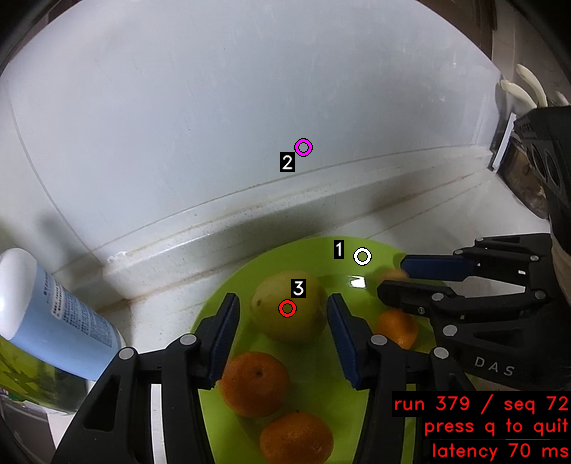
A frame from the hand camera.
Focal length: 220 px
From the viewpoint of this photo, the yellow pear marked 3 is 11.1 cm away.
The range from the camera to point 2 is 16.3 cm.
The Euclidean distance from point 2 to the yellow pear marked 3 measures 12.3 cm.
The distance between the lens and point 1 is 17.7 cm.
